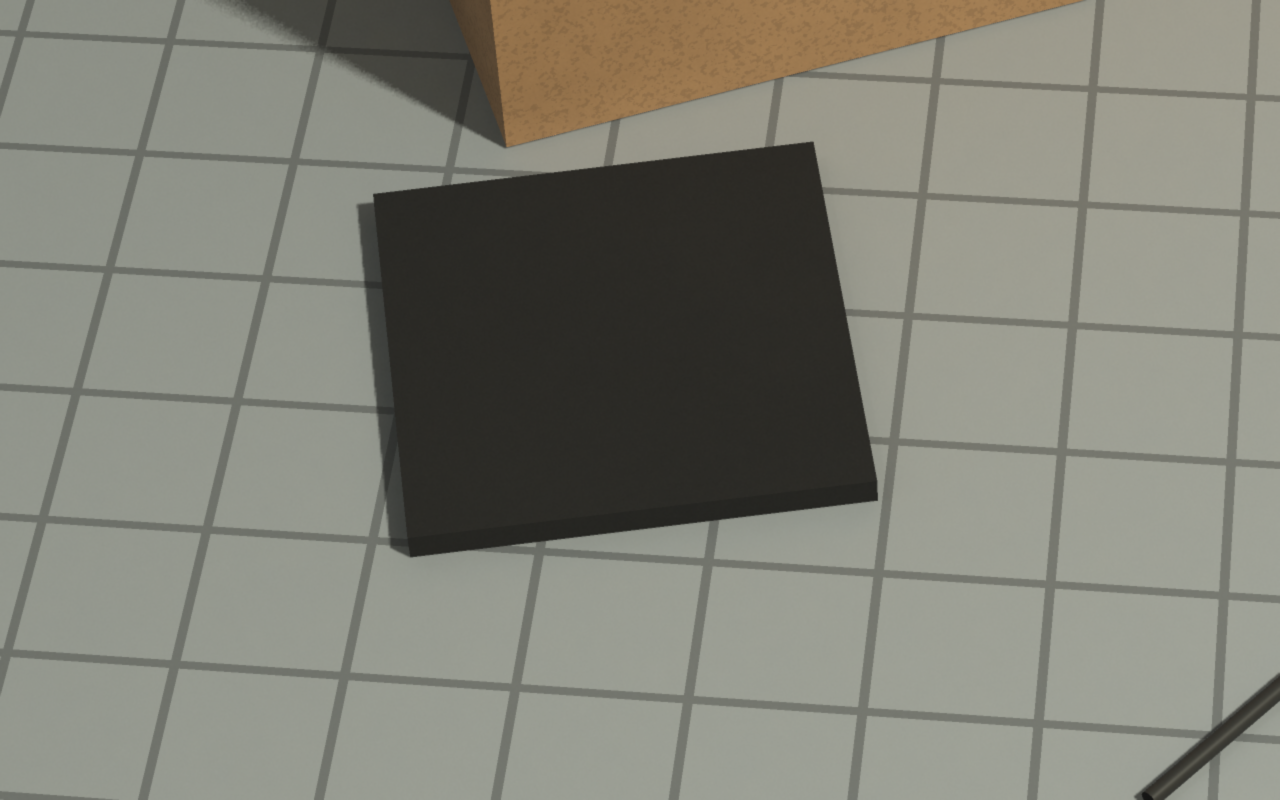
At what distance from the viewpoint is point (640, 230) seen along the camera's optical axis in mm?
1079

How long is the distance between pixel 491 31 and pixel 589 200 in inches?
1.83

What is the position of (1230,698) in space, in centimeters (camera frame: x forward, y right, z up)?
(99.1, 12.8, -6.5)

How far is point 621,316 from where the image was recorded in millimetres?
1062

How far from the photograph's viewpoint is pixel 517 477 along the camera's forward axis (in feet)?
3.388

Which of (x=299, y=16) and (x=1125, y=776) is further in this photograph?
(x=299, y=16)

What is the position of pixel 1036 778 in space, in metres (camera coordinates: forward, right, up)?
(0.980, 0.085, -0.081)

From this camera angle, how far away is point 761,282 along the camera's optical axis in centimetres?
106.7

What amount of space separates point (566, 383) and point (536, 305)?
0.025 metres

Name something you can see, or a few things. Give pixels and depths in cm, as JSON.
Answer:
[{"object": "tile", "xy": [619, 350], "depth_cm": 105.5}]

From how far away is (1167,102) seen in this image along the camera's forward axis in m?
1.107

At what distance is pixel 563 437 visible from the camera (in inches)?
40.92

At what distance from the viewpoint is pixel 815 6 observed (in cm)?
110.3

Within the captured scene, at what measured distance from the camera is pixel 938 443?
104.1 centimetres

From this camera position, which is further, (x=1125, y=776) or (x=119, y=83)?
(x=119, y=83)

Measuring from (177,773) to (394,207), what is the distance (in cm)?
16.4

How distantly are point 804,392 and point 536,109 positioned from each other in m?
0.109

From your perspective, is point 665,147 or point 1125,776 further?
point 665,147
